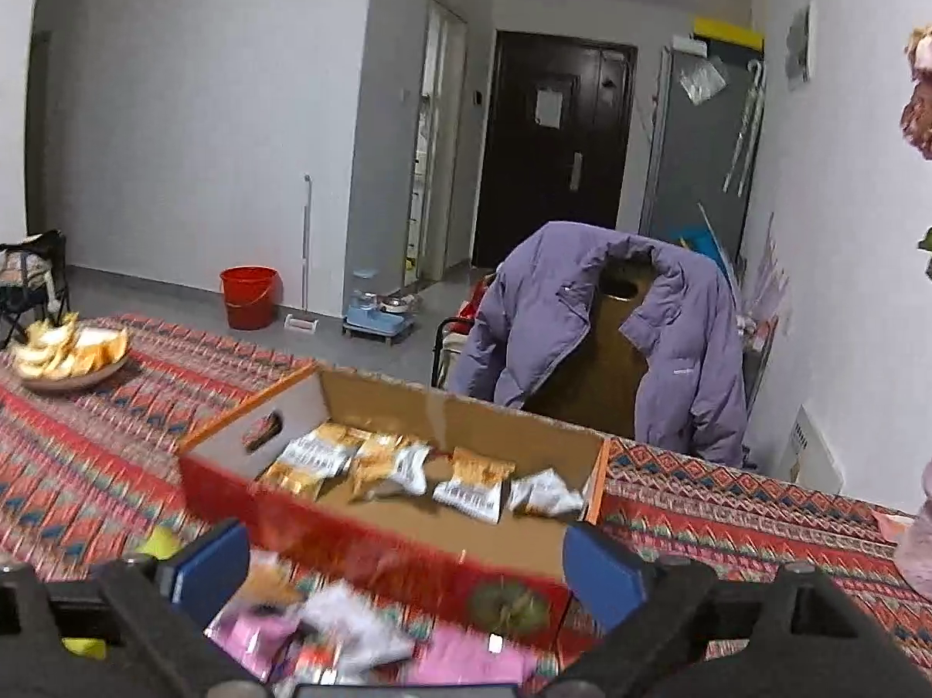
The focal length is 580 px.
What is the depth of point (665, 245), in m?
1.118
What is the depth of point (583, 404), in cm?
127.3
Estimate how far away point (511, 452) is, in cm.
57.1
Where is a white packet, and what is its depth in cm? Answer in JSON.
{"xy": [542, 492], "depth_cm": 50.7}
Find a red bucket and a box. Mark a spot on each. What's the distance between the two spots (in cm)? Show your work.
Red bucket: at (250, 290), depth ≈ 301.5 cm
Box: at (494, 579), depth ≈ 35.8 cm
Offset across the image ≈ 114.6 cm
Depth offset = 301.5 - 35.8 = 265.7 cm
Total distance = √(offset across the image² + depth offset²) = √(114.6² + 265.7²) = 289.4 cm
